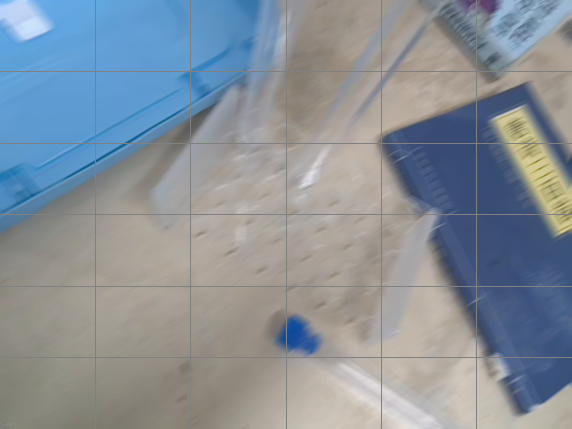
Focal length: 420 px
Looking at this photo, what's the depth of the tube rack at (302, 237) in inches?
9.7 inches
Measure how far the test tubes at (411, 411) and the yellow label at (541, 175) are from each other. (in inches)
7.2 inches
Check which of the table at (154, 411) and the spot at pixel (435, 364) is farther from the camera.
the spot at pixel (435, 364)
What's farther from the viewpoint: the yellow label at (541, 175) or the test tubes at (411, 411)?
the yellow label
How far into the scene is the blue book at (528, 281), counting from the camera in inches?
9.8 inches
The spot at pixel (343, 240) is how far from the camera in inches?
9.9 inches
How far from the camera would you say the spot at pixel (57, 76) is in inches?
10.0 inches
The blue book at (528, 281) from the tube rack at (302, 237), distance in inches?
5.9 inches
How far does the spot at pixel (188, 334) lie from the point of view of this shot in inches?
8.5 inches
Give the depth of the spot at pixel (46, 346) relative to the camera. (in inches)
8.1 inches
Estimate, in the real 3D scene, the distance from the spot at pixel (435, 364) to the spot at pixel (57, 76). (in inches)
10.3 inches
